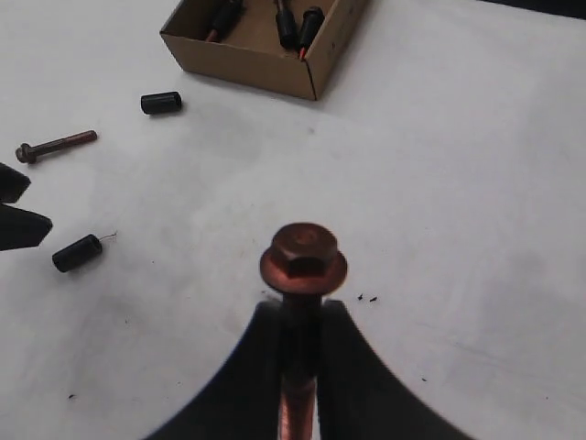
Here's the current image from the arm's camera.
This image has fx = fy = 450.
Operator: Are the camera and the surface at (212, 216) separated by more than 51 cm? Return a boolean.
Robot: False
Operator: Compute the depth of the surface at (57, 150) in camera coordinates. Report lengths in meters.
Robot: 0.417 m
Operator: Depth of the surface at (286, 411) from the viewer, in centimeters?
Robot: 11.7 cm
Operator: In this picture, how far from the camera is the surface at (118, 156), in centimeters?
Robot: 40.3 cm
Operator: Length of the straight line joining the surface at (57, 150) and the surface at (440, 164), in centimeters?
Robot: 33.9 cm
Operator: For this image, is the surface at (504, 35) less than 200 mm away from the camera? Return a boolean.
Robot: False
